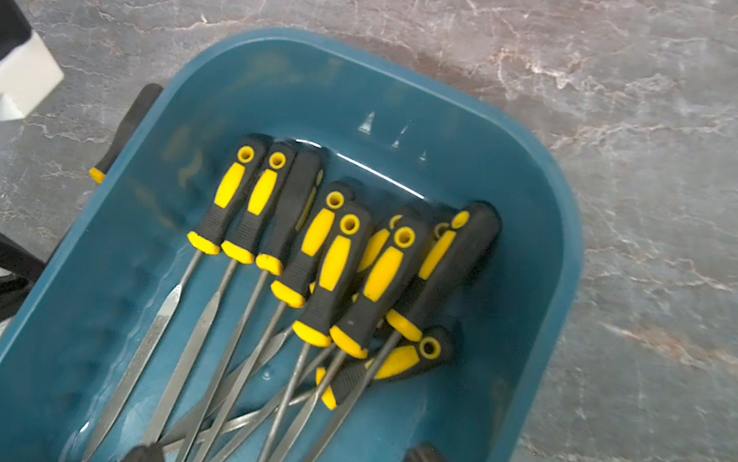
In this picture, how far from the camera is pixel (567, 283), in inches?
roughly 5.8 in

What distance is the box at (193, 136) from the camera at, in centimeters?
roughly 18.4 cm

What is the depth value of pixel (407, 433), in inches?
roughly 7.6 in

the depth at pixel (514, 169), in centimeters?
roughly 17.0 cm

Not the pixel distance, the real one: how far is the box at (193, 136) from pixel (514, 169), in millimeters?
roughly 134 mm

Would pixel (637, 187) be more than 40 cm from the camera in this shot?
no

